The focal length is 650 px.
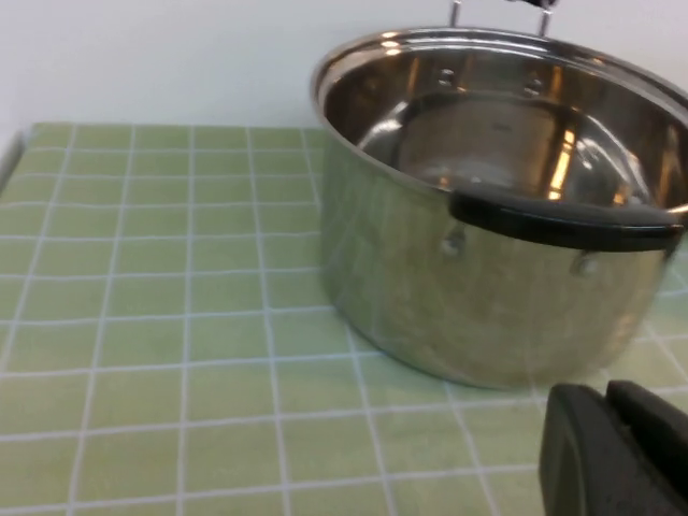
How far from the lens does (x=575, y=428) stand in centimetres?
9.5

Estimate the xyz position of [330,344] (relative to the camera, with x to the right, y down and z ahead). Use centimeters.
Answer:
(-0.6, 5.0, 41.3)

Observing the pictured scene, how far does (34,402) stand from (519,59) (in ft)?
1.298

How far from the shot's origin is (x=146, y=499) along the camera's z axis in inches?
12.61

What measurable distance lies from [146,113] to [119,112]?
0.96 inches

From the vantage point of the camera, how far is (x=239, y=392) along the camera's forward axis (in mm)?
377

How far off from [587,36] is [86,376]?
1.632ft

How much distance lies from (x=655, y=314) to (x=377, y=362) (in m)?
0.215

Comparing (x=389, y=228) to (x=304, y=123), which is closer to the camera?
(x=389, y=228)

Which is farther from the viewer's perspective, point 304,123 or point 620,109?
point 304,123

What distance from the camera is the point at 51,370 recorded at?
0.380 m

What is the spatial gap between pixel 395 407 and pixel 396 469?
41 mm

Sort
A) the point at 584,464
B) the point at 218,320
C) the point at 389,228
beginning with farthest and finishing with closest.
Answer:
the point at 218,320 → the point at 389,228 → the point at 584,464

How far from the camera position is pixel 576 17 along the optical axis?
568 mm

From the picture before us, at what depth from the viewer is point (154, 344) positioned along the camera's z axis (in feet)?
1.319

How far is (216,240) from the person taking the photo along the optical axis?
493 millimetres

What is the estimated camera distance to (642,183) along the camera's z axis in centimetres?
43.6

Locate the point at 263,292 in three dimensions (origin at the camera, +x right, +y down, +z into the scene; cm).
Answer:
(-5.3, 1.8, 44.9)

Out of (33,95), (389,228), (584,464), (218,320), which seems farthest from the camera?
(33,95)

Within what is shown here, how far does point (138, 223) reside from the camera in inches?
19.79

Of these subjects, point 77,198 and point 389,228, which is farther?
point 77,198

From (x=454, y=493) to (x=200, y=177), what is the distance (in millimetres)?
348

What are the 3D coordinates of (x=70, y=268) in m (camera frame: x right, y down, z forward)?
(-0.187, 0.001, 0.454)
